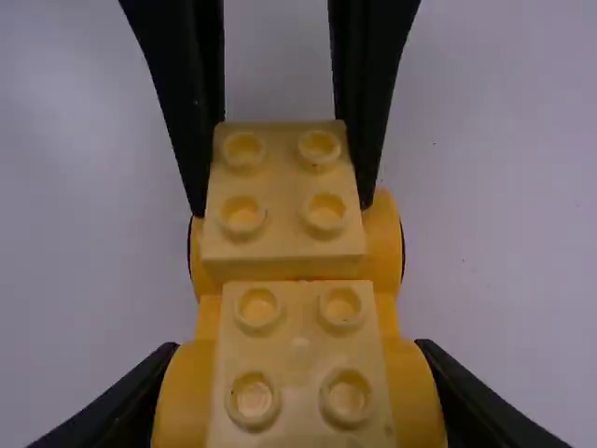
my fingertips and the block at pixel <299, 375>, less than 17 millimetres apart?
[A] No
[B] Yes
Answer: [A] No
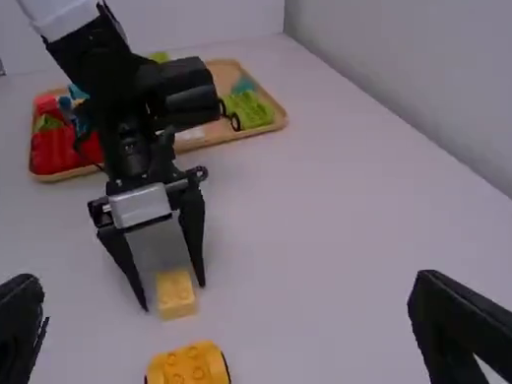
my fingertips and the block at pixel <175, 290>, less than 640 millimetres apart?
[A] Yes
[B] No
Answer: [A] Yes
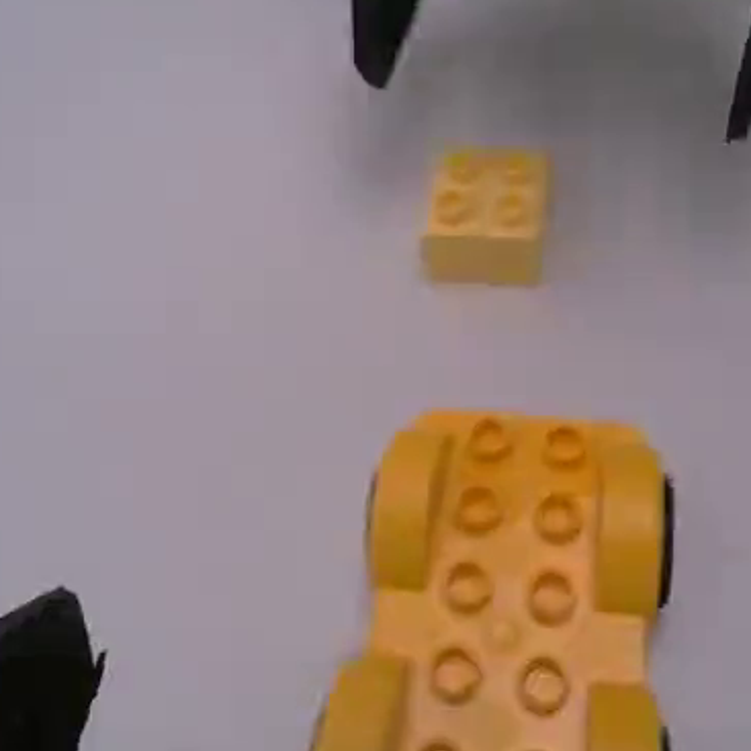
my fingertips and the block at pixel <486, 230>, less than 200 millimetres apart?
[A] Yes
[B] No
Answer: [A] Yes
